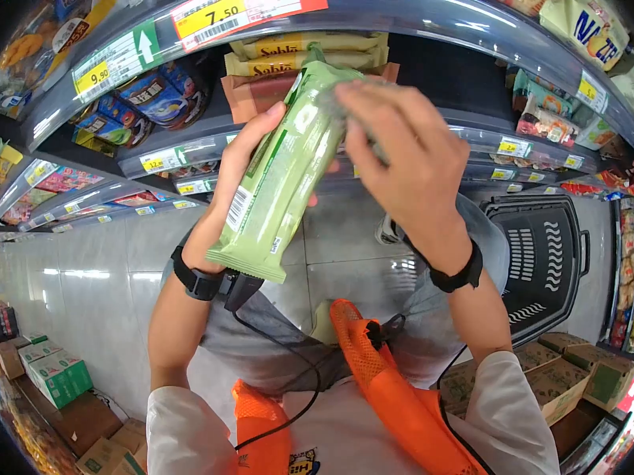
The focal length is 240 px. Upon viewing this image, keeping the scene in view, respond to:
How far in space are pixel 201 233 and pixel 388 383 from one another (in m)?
0.294

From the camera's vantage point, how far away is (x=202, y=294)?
237mm

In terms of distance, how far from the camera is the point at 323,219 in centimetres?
78.0

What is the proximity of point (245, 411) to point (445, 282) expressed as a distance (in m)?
0.335

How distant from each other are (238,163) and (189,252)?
0.106m

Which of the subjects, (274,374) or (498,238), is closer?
(498,238)

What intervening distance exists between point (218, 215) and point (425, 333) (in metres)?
0.359

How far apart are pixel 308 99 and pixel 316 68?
2.9 centimetres

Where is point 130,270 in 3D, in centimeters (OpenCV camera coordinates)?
(-77.9, 13.8, 79.2)

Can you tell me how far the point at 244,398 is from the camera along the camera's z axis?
13.25 inches

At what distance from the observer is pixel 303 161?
0.588 feet

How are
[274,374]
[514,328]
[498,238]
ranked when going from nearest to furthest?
[498,238] < [274,374] < [514,328]

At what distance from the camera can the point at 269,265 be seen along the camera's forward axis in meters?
0.207

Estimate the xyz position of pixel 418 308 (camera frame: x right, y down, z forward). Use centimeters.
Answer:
(16.6, 11.7, 36.4)

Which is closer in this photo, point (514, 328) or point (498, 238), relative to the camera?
point (498, 238)

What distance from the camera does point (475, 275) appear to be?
8.28 inches

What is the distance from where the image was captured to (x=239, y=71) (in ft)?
0.776

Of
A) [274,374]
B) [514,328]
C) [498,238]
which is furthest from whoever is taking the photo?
[514,328]

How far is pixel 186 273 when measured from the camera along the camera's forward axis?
0.744ft

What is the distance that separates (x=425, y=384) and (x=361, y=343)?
6.40 inches

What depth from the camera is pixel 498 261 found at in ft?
0.911

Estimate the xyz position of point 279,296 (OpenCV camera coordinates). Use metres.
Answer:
(-0.126, 0.197, 0.792)
